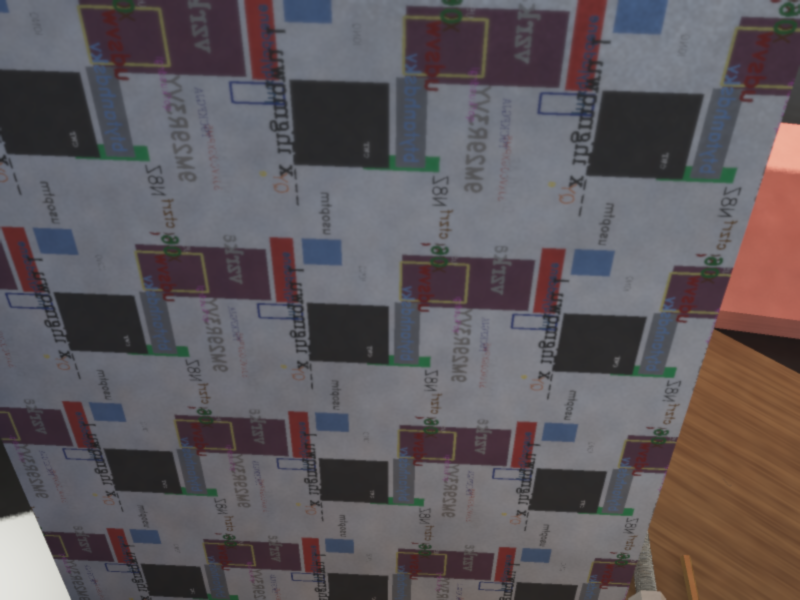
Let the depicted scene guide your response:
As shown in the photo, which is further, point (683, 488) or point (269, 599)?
point (683, 488)

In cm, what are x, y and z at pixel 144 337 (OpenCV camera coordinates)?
(-6.7, 1.0, 26.1)

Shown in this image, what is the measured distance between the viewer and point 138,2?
0.637ft

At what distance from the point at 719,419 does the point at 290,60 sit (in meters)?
0.31

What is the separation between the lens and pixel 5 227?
9.30 inches

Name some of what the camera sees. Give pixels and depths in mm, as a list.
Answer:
- bolt (645, 576): 376 mm

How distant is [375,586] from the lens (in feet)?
1.12

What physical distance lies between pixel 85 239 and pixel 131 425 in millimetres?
70

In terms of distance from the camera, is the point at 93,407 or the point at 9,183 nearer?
the point at 9,183

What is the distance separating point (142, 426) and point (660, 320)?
0.15 meters

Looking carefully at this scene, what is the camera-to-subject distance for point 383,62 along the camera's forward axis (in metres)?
0.20

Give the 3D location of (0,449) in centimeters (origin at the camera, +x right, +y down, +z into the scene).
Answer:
(-17.1, 6.4, 42.8)

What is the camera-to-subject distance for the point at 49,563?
0.39m

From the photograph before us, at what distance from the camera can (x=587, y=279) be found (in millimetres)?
239

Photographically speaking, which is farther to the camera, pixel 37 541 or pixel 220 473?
pixel 37 541

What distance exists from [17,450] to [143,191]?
0.374ft

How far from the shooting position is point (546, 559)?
1.067ft

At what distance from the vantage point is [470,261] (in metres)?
0.24
